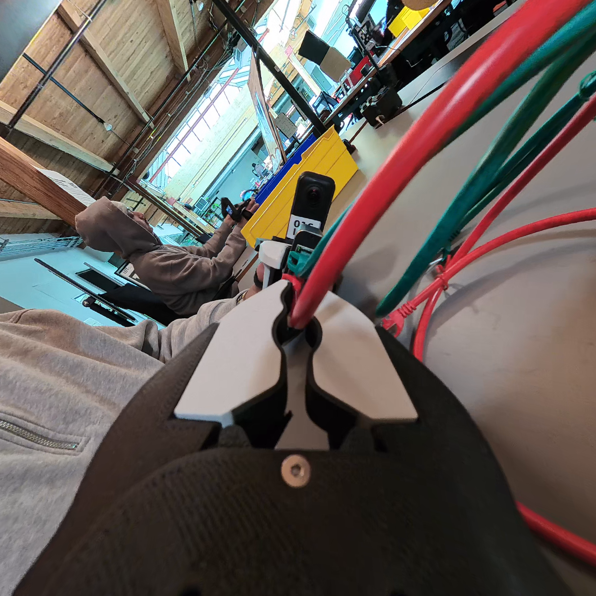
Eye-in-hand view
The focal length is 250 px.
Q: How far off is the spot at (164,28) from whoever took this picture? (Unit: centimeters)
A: 401.6
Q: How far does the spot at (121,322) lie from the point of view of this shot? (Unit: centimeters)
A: 93.6
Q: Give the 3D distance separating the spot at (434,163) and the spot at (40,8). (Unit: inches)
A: 102.8
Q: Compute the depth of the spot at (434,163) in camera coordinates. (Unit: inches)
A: 12.4
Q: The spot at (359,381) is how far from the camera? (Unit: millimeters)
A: 74
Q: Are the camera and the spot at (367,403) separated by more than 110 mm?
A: no
